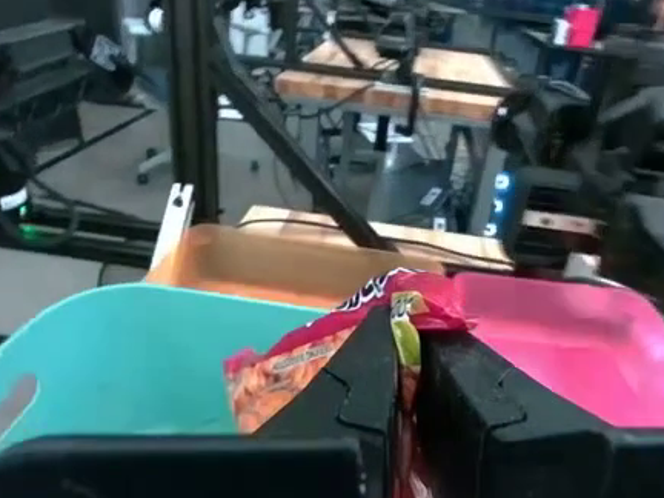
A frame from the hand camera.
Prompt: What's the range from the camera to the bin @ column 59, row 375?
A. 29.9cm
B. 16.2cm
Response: A.

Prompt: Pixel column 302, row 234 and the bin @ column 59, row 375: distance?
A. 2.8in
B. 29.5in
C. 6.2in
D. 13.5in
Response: D.

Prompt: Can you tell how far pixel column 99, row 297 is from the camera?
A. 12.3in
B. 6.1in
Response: A.

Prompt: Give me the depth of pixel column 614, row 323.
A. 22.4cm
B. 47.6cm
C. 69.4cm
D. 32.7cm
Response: B.

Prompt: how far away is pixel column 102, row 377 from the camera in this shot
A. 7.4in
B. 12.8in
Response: B.

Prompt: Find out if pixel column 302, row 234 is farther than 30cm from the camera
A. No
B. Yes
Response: B.

